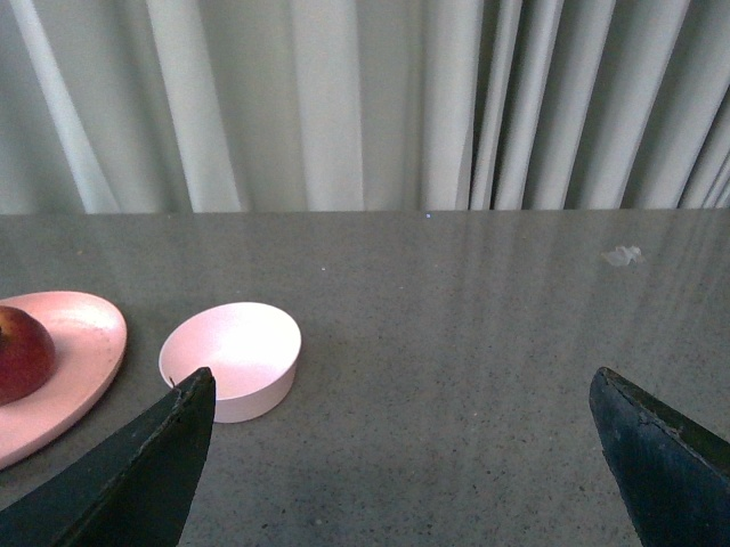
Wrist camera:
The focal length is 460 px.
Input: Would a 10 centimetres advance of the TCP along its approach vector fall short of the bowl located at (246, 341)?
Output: Yes
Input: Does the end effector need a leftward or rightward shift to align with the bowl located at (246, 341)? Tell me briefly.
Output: My answer: left.
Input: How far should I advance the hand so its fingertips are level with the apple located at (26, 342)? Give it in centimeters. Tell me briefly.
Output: Roughly 22.6 centimetres ahead of the tips.
